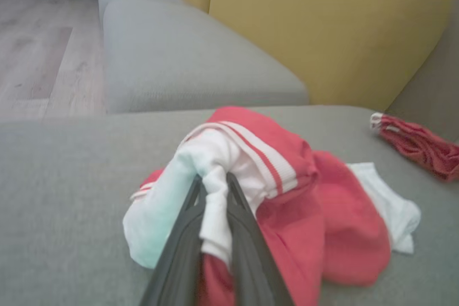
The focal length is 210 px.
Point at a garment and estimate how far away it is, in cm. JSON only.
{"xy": [436, 162], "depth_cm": 29.5}
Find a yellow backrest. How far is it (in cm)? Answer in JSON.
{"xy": [355, 45], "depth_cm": 54.0}
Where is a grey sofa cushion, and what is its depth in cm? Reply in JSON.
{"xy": [183, 65], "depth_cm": 50.5}
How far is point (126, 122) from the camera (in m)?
0.279
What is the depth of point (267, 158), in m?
0.105
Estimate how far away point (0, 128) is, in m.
0.233
